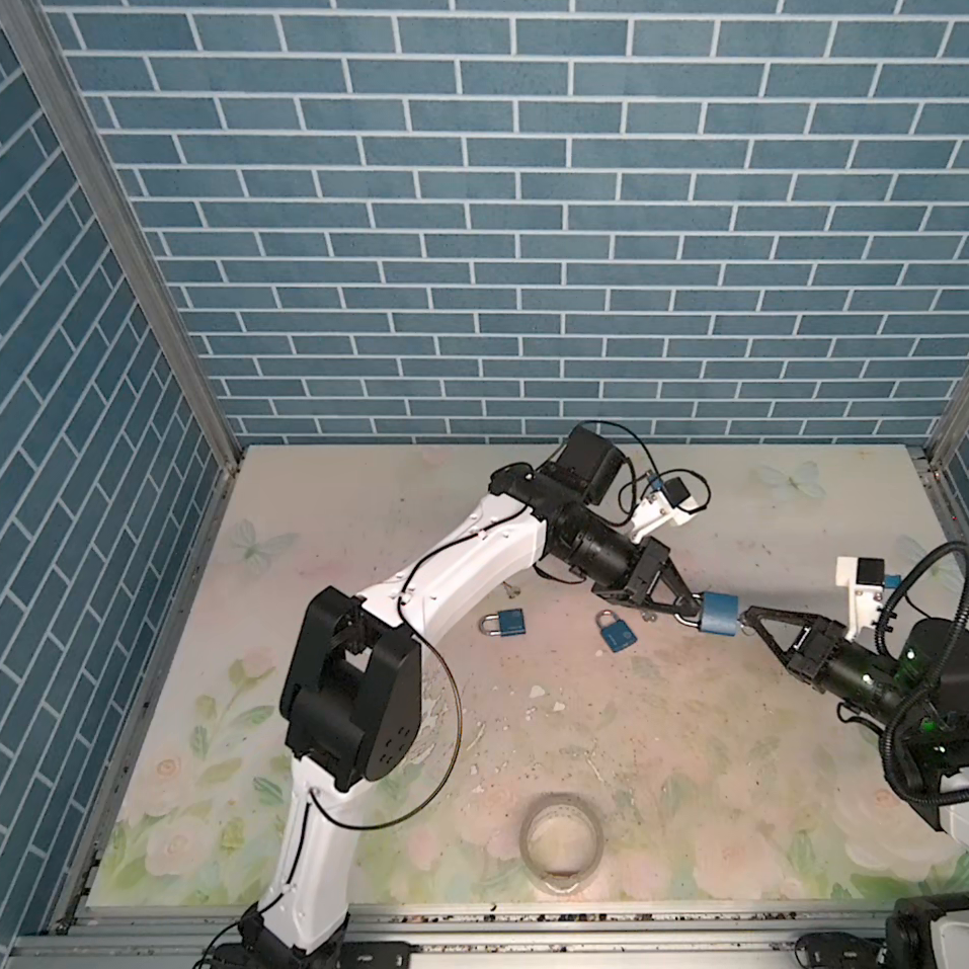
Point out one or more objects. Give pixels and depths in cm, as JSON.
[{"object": "clear tape roll", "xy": [562, 837], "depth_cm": 84.8}]
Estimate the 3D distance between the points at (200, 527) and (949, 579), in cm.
114.8
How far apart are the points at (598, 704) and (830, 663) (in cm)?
32.1
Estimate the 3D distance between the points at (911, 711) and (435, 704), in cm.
55.9
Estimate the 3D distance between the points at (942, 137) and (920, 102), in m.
0.055
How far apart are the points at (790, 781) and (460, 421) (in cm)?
72.9
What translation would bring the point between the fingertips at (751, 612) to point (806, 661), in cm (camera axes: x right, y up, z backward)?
2.9, -3.7, 9.2
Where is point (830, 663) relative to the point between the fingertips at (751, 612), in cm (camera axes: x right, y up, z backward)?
5.8, -4.1, 7.7
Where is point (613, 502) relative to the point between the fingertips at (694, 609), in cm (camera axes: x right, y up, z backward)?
-8.9, 11.5, 1.4
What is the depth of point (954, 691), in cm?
63.0
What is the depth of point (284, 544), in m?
1.121
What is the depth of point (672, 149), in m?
0.892
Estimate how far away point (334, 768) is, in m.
0.556
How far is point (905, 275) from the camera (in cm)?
103.0
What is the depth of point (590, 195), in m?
0.934
